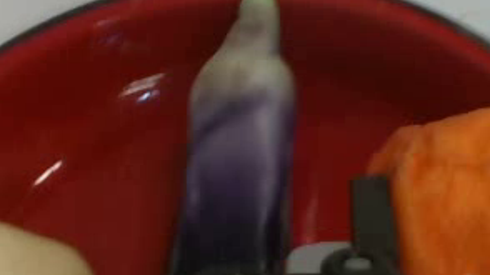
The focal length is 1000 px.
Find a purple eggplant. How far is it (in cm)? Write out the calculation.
Pixel: (242, 100)
Edge pixels: (191, 142), (290, 155)
Apparent span = √((290 - 191)² + (155 - 142)²) = 100 px
Physical span ≈ 2.7 cm
Distance from the camera = focal length × physical span / apparent span = 1000 × 2.7 / 100 = 27.0 cm
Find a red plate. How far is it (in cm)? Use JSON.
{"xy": [54, 139], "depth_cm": 30.9}
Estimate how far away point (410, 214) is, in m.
0.17
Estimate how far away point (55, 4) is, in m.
0.34
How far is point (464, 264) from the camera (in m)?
0.16
